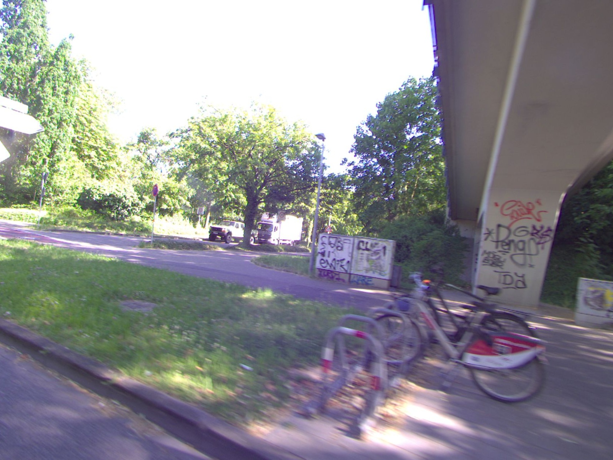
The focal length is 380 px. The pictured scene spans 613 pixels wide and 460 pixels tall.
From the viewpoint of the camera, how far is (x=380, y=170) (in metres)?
24.4

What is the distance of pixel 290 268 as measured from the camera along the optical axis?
43.7 feet

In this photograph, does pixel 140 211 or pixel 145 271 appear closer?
pixel 145 271

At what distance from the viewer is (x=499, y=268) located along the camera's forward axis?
10994mm

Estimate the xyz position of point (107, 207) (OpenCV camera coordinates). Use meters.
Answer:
(-16.76, -1.83, 30.98)

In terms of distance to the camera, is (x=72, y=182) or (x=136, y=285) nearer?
(x=136, y=285)

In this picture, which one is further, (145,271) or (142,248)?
(142,248)

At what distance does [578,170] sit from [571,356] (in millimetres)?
3998

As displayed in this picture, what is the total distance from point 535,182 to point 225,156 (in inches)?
732

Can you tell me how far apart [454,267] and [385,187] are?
20.7ft

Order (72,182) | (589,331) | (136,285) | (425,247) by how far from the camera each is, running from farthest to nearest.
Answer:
(72,182)
(425,247)
(589,331)
(136,285)

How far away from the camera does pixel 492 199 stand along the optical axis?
10.3 meters

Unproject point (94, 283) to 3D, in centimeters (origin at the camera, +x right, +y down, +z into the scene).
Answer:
(-359, 88, 618)

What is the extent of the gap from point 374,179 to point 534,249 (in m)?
14.4

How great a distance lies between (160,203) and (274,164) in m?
14.4

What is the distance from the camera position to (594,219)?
17176 mm

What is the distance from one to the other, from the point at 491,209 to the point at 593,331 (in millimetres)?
3492

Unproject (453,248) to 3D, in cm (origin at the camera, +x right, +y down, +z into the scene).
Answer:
(721, 87, 1907)

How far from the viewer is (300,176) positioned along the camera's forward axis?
24653mm

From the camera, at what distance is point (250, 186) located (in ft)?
83.8

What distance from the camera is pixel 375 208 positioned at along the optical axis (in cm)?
2150

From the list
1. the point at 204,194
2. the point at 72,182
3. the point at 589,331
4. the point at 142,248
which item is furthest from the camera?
the point at 204,194

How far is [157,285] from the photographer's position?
6968 millimetres
